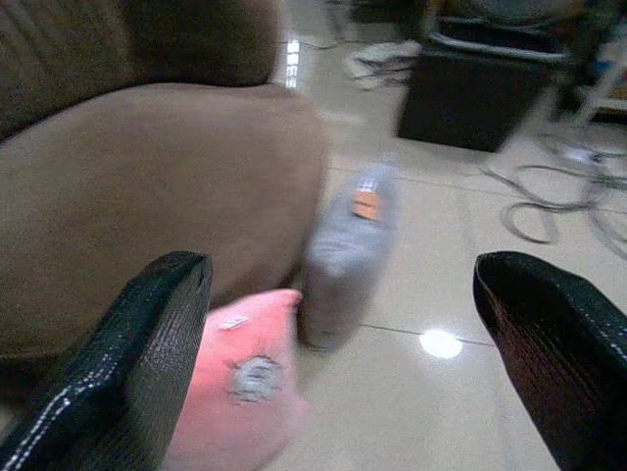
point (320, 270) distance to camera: 55.8 cm
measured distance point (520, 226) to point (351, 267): 80.6 cm
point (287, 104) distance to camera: 84.1 cm
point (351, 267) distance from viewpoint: 56.6 cm
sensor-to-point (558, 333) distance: 7.1 cm
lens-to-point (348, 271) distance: 56.6 cm
